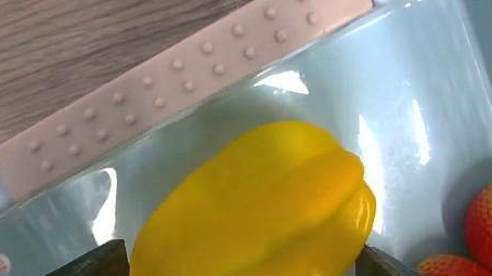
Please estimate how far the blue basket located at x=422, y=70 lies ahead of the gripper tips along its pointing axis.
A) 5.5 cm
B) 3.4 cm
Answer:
A) 5.5 cm
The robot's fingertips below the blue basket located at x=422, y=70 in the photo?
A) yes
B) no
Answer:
A) yes
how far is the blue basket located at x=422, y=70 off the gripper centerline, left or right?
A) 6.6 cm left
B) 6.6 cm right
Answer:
B) 6.6 cm right
